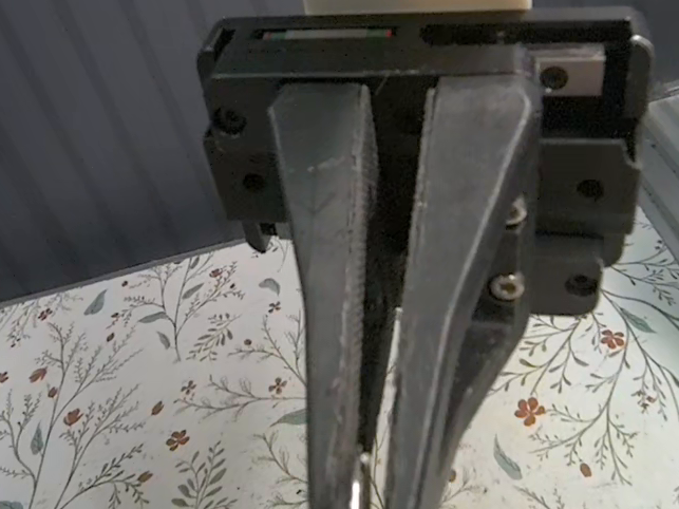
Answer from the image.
| measured depth of the surface at column 280, row 417 | 52.4 cm |
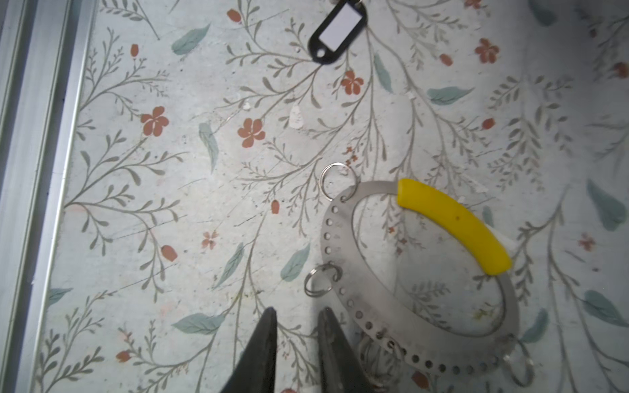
| measured depth of the surface at column 356, row 308 | 14.0 cm |
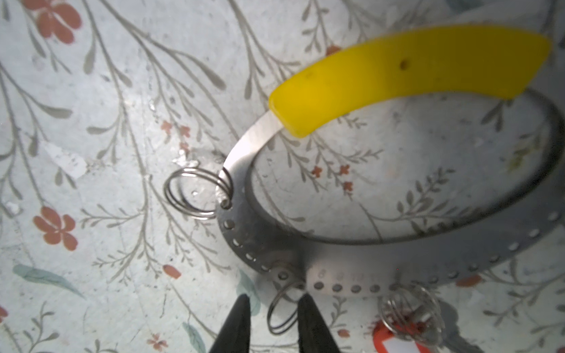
| measured depth of the surface at column 390, row 296 | 10.3 cm |
